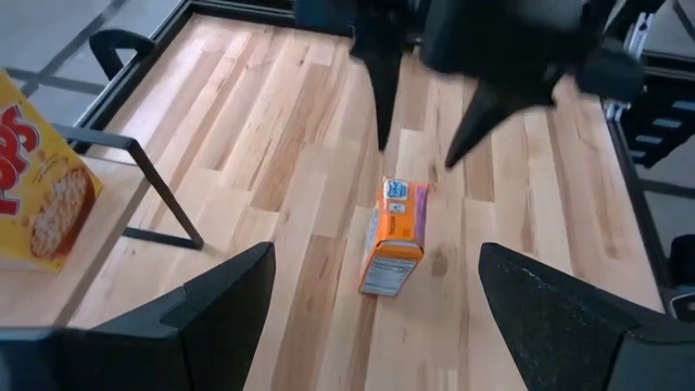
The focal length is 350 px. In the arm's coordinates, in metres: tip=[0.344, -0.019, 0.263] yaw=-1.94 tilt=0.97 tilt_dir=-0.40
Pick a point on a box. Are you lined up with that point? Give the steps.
Box: at (49, 184)
Going straight down, the gripper lands at: (349, 388)
Error right in the image ≈ -0.192 m
Error up in the image ≈ 0.083 m
Image right, in the arm's axes = (cos(yaw), sin(yaw)) = (cos(-1.94), sin(-1.94)) = (-0.361, -0.933)
Image up, in the arm's axes = (-sin(yaw), cos(yaw)) = (0.933, -0.361)
Move = error right × image right + error up × image up = -0.192 × (-0.361, -0.933) + 0.083 × (0.933, -0.361) = (0.147, 0.149) m
Goal = tip + move = (0.344, -0.019) + (0.147, 0.149) = (0.491, 0.130) m
Distance to move = √(0.147² + 0.149²) = 0.209 m
Lined up (within 0.02 m)? 0.209 ≥ 0.02, so no
